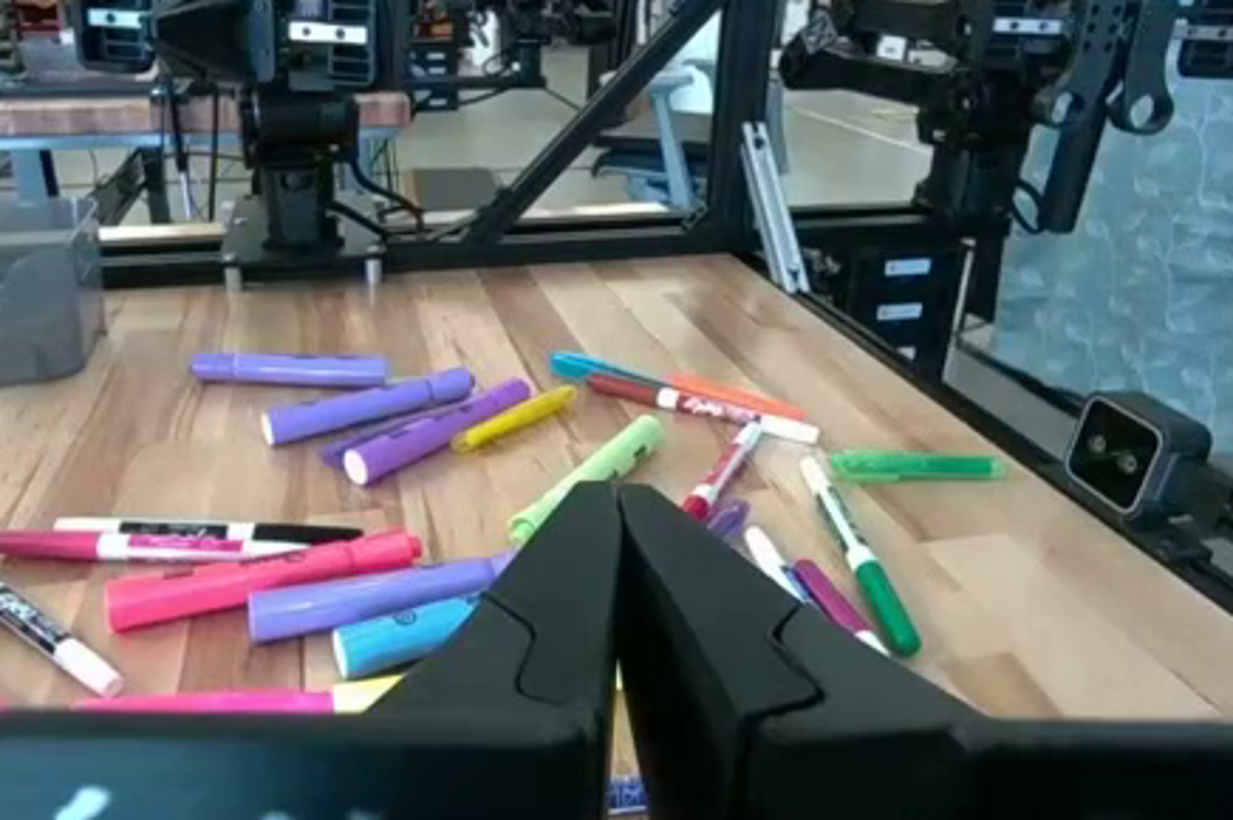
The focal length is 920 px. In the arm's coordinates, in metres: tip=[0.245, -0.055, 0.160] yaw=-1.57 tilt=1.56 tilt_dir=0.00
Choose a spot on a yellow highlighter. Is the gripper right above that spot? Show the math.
Yellow highlighter: at (521, 417)
Spot straight below the gripper: below the image
Error right in the image ≈ -0.024 m
Error up in the image ≈ 0.363 m
Image right, in the arm's axes = (cos(yaw), sin(yaw)) = (cos(-1.57), sin(-1.57)) = (0.001, -1.000)
Image up, in the arm's axes = (-sin(yaw), cos(yaw)) = (1.000, 0.001)
Move = error right * image right + error up * image up = -0.024 * (0.001, -1.000) + 0.363 * (1.000, 0.001) = (0.363, 0.024) m
Goal = tip + move = (0.245, -0.055) + (0.363, 0.024) = (0.608, -0.031) m
Distance to move = sqrt(0.363^2 + 0.024^2) = 0.364 m
Lined up (within 0.02 m)? 0.364 >= 0.02, so no
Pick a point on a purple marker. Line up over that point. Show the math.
Purple marker: at (295, 422)
Spot straight below the gripper: below the image
Error right in the image ≈ -0.141 m
Error up in the image ≈ 0.343 m
Image right, in the arm's axes = (cos(yaw), sin(yaw)) = (cos(-1.57), sin(-1.57)) = (0.001, -1.000)
Image up, in the arm's axes = (-sin(yaw), cos(yaw)) = (1.000, 0.001)
Move = error right * image right + error up * image up = -0.141 * (0.001, -1.000) + 0.343 * (1.000, 0.001) = (0.343, 0.141) m
Goal = tip + move = (0.245, -0.055) + (0.343, 0.141) = (0.588, 0.086) m
Distance to move = sqrt(0.343^2 + 0.141^2) = 0.371 m
Lined up before the move (within 0.02 m)? 0.371 >= 0.02, so no
